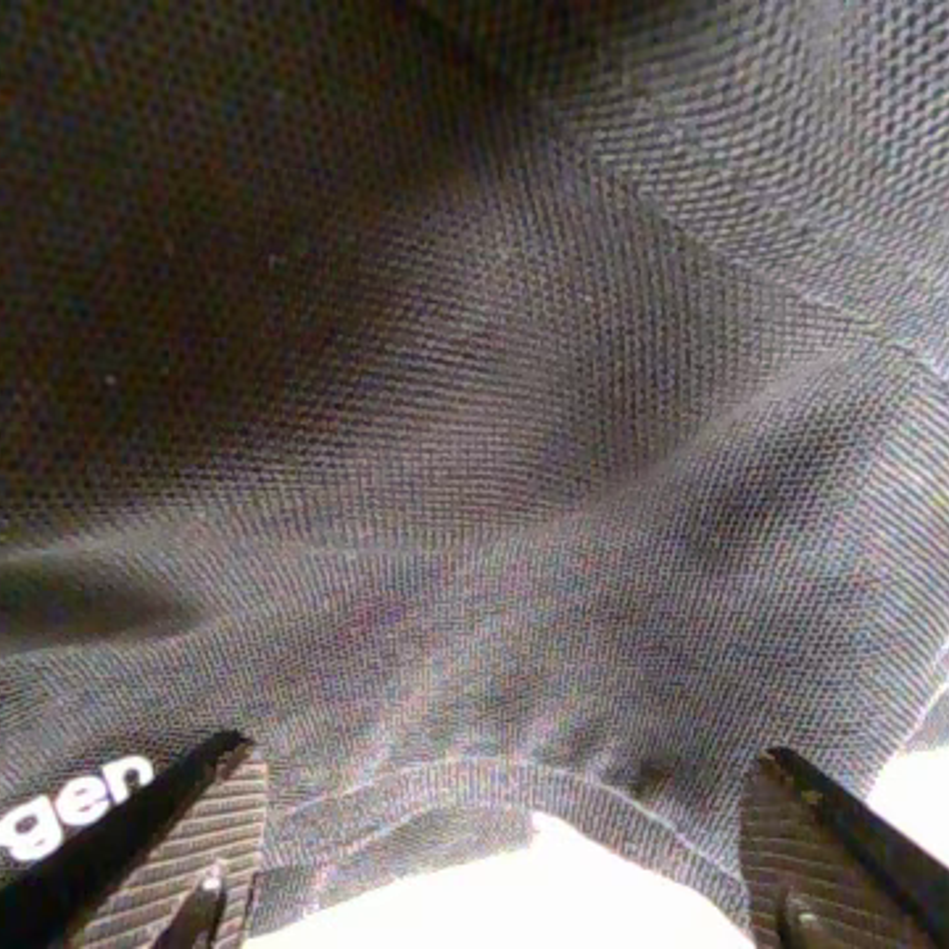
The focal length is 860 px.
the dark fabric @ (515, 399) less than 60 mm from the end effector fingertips Yes.
